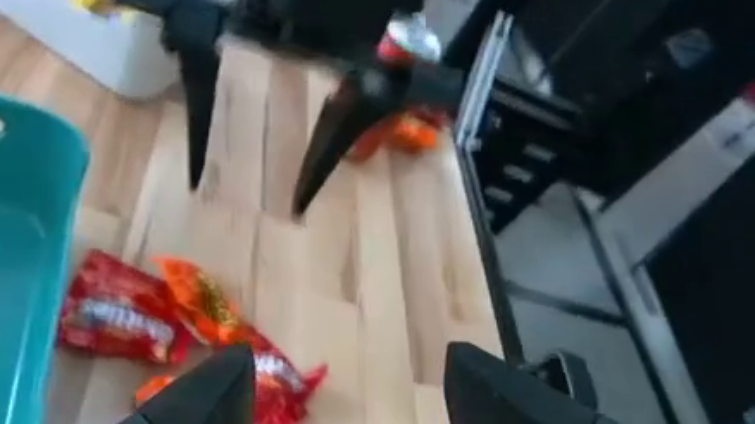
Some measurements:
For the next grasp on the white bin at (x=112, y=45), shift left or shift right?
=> From what I can see, left.
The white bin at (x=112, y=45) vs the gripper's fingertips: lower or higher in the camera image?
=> In the camera image, the white bin at (x=112, y=45) appears higher than the gripper's fingertips.
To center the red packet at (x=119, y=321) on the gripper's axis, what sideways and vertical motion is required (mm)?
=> It's 121 mm left and 84 mm down in the gripper's frame.
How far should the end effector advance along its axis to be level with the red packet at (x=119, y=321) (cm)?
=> Around 20.4 cm to go.
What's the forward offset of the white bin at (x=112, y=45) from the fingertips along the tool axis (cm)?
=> The white bin at (x=112, y=45) is 35.6 cm ahead.
